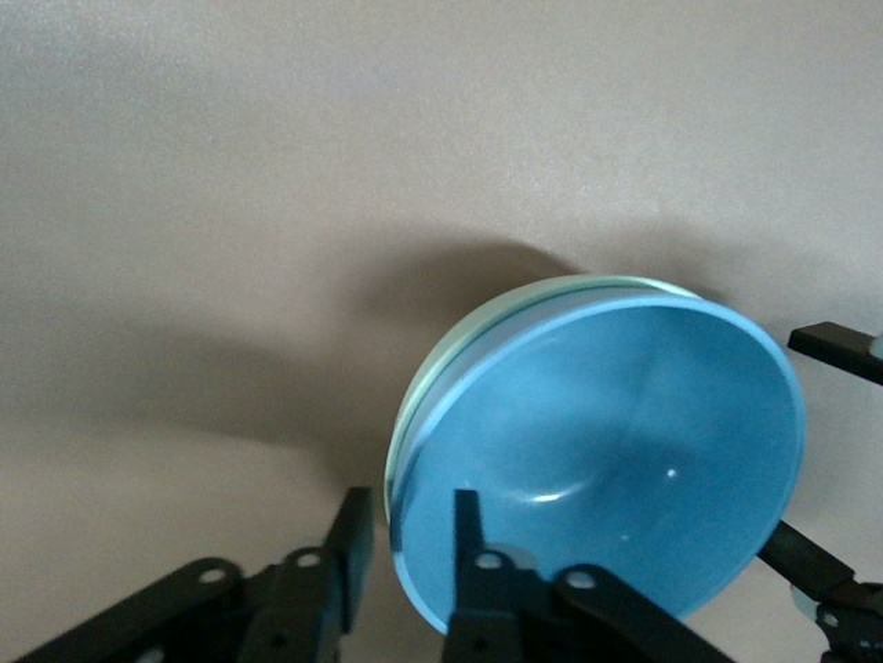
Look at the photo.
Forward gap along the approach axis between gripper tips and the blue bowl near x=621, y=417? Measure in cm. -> About 5.6 cm.
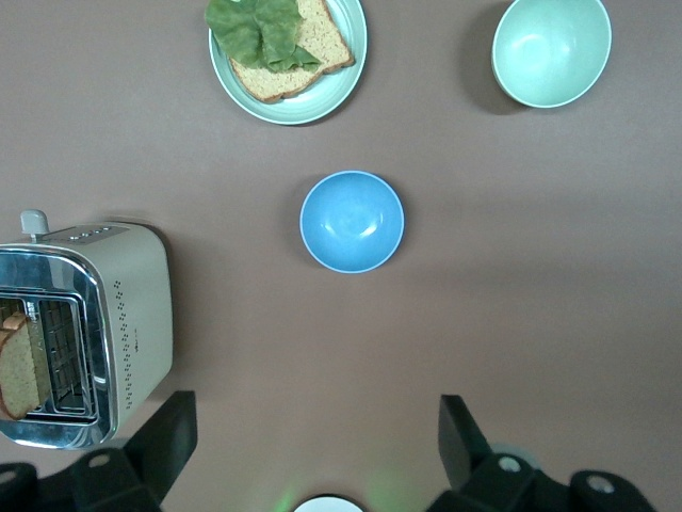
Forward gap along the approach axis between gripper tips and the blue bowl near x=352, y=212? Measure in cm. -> About 42.9 cm.
